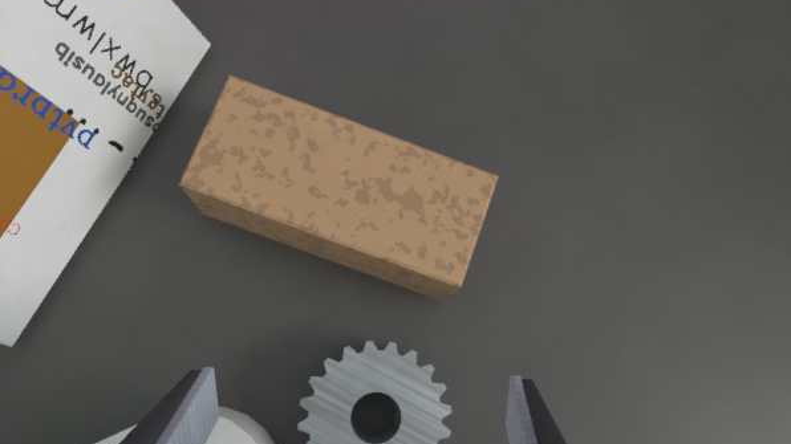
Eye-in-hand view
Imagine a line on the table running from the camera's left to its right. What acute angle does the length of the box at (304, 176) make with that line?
20°
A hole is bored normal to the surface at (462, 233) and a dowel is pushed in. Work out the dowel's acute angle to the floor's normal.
0°
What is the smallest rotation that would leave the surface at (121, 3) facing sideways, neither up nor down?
28°
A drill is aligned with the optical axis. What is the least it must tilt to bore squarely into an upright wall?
75°
